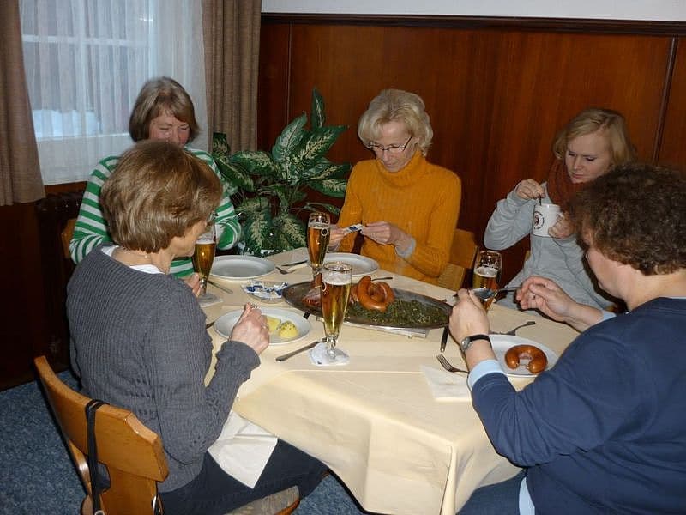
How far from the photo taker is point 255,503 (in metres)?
1.60

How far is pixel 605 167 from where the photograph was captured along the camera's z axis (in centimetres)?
246

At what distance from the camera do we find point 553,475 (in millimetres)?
1318

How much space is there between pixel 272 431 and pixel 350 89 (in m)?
2.64

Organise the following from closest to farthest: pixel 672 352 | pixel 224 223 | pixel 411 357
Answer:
pixel 672 352 → pixel 411 357 → pixel 224 223

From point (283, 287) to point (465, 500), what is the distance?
0.89 m

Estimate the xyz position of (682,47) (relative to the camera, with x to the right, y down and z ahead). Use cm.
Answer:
(149, -92, 275)

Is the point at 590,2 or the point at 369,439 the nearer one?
the point at 369,439

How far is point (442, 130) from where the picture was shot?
346 cm

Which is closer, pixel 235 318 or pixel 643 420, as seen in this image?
pixel 643 420

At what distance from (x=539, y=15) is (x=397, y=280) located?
1711mm

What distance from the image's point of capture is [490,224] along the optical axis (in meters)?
2.73

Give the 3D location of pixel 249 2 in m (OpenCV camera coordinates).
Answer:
(-0.55, -1.50, 3.70)

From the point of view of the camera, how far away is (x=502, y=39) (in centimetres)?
316

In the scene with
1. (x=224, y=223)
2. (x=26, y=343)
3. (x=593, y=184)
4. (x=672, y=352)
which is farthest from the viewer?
(x=26, y=343)

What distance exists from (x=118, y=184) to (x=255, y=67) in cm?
264

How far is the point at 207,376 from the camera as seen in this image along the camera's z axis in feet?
5.36

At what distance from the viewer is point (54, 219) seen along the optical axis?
10.0ft

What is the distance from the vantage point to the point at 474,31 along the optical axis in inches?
128

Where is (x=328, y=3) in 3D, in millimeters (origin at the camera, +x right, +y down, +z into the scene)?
(-84, -1513, 3742)

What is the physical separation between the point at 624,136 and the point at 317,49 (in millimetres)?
2038

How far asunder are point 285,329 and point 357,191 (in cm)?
139

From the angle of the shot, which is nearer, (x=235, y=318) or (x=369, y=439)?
(x=369, y=439)
